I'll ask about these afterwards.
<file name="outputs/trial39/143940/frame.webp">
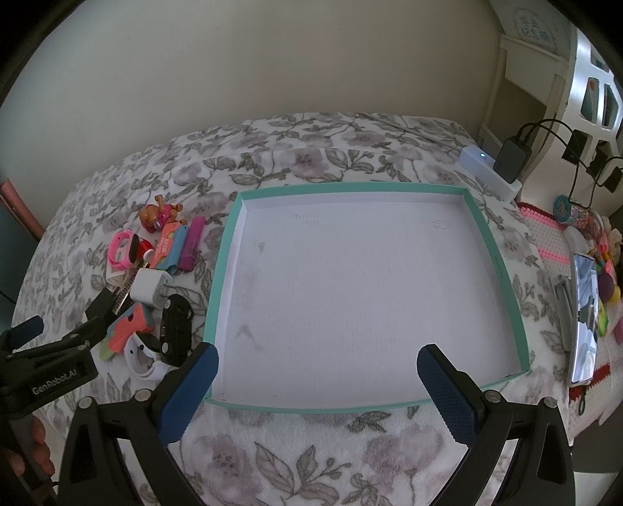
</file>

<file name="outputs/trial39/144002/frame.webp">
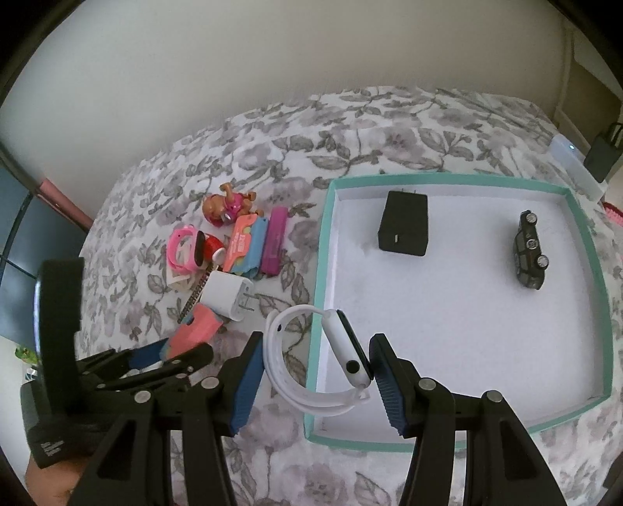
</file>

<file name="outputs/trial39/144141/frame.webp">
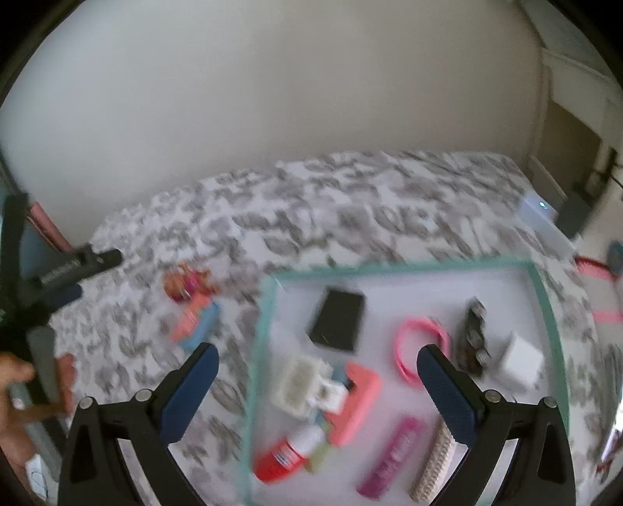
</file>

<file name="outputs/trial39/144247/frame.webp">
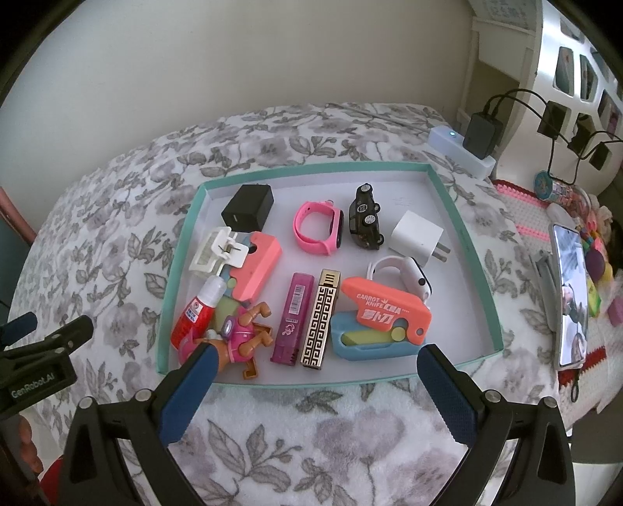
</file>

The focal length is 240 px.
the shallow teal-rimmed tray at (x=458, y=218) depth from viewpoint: 8.3 inches
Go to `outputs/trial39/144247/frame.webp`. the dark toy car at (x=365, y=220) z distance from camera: 8.2 inches
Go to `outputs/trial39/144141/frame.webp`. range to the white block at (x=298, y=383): 6.9 inches
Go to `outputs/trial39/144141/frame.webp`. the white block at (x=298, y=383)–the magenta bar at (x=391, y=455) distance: 3.9 inches
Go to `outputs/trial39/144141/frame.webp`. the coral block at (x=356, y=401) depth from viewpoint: 6.5 inches
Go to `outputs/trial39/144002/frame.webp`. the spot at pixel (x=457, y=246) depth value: 7.5 inches
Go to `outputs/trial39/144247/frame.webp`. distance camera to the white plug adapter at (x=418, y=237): 7.9 inches
